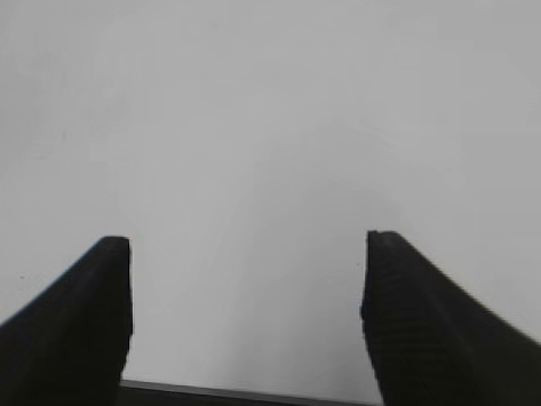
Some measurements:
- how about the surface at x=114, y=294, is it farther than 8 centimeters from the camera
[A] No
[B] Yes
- [B]
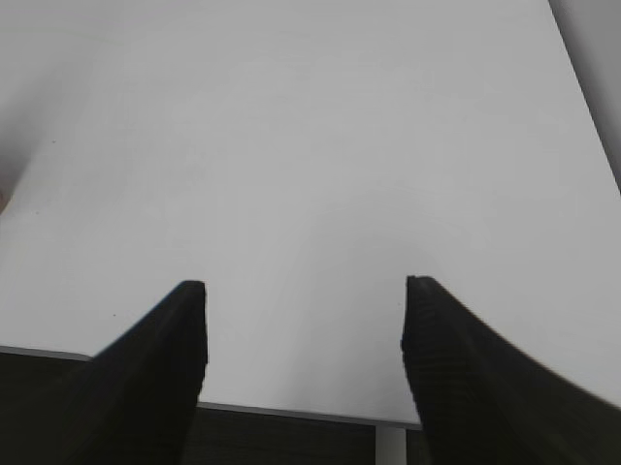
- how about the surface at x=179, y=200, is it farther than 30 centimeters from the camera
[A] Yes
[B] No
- [A]
